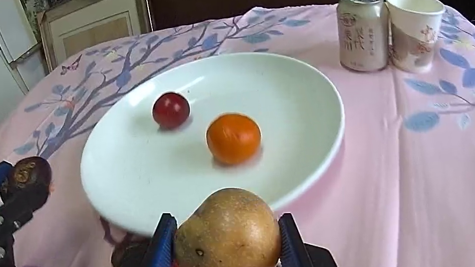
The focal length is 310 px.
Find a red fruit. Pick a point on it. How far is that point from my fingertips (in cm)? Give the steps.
Where the fingertips would meet: pixel (231, 229), depth ~ 12.9 cm
Red fruit: pixel (172, 109), depth ~ 31.7 cm
Forward = object depth - fingertip depth = 31.7 - 12.9 = 18.8 cm
Right of the fingertips ~ -6.0 cm
Down from the fingertips ~ -7.3 cm
Straight-line distance = sqrt(forward**2 + right**2 + down**2) = sqrt(18.8**2 + (-6.0)**2 + (-7.3)**2) = 21.0 cm
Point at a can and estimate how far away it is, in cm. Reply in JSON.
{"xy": [363, 32], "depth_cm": 31.2}
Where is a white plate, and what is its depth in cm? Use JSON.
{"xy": [141, 172], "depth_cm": 29.6}
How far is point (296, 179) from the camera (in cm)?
23.1
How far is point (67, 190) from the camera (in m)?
0.31
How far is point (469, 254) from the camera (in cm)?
15.3
